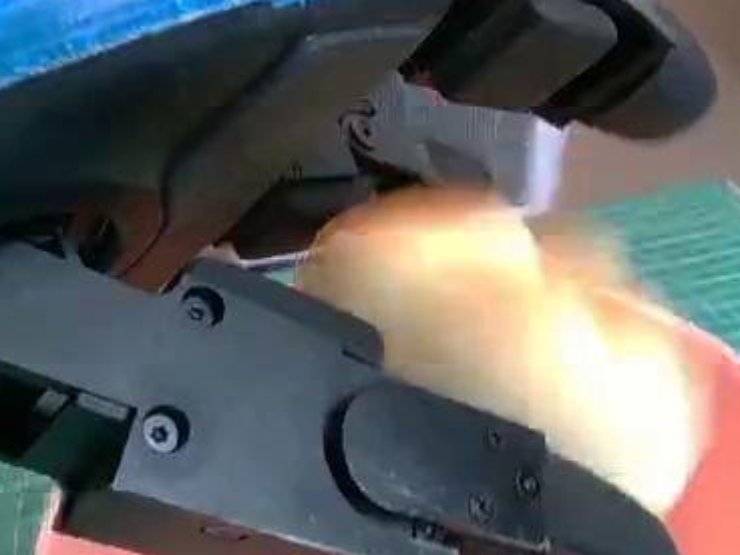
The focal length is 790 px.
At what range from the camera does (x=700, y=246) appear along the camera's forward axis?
42.7 centimetres

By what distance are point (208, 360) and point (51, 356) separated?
15 mm

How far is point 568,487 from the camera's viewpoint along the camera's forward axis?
98mm

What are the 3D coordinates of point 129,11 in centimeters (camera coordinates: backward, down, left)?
(-5.8, -1.9, 1.7)

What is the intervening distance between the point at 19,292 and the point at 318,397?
30mm

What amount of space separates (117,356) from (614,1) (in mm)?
96

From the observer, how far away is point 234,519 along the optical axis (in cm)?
7.2

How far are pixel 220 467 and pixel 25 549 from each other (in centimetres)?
26.9

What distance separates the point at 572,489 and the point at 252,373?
0.04 metres

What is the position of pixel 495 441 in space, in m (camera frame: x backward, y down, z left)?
(-0.093, 0.020, -0.015)

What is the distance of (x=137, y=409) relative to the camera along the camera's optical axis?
0.229 ft

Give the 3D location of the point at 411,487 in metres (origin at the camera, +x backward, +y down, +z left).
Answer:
(-0.083, 0.022, -0.004)

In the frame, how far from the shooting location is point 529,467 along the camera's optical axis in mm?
94

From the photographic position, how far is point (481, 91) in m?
0.13

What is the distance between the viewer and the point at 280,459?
0.08 meters

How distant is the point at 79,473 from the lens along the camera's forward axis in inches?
2.92

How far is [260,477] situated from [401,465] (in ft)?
0.05

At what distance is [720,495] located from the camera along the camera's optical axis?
0.22 metres
